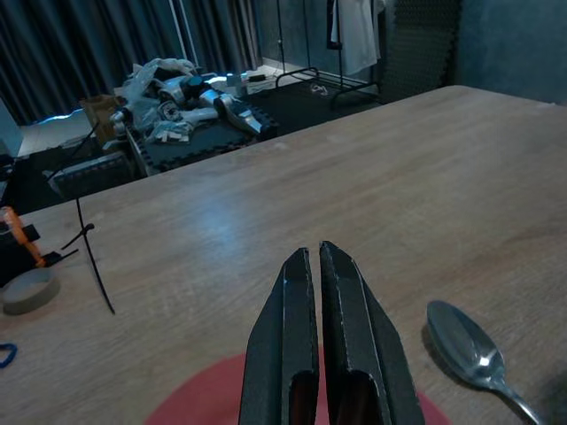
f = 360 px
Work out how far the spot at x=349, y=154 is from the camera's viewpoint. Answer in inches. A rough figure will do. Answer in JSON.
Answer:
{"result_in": 21}
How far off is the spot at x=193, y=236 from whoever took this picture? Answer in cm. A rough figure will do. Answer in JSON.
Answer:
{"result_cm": 41}
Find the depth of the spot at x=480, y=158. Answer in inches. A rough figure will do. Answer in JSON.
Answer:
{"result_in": 19}
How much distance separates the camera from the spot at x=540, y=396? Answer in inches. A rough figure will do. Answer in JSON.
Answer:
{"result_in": 9}
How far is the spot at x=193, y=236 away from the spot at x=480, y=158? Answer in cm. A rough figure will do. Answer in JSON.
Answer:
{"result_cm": 38}
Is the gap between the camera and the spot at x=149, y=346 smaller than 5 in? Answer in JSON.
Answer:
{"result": false}
